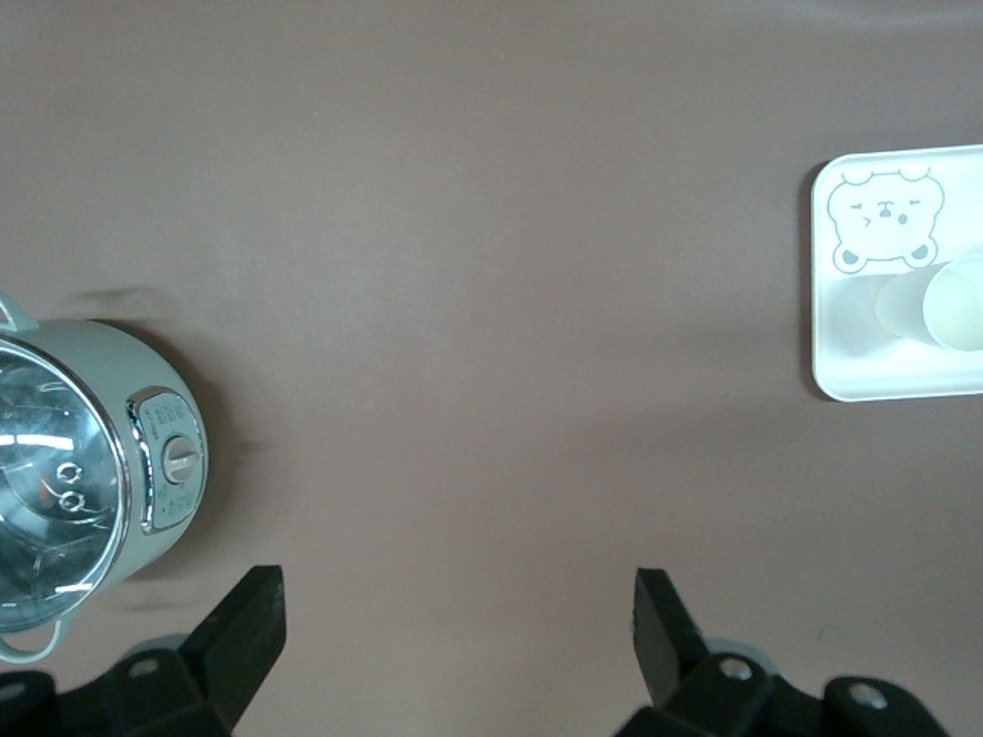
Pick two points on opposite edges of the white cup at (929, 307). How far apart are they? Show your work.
Real size ≈ 6.2 cm
Opposite edges: (929, 267), (929, 343)
Size in pixels = 343 − 267 = 76 px
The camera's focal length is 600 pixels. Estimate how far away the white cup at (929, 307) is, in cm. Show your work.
Distance = focal length × real size / size in pixels = 600 × 6.2 / 76 = 48.9 cm
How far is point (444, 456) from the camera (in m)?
0.577
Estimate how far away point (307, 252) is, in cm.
56.0
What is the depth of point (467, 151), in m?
0.544
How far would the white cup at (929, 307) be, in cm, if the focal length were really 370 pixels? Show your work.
Distance = focal length × real size / size in pixels = 370 × 6.2 / 76 = 30.2 cm
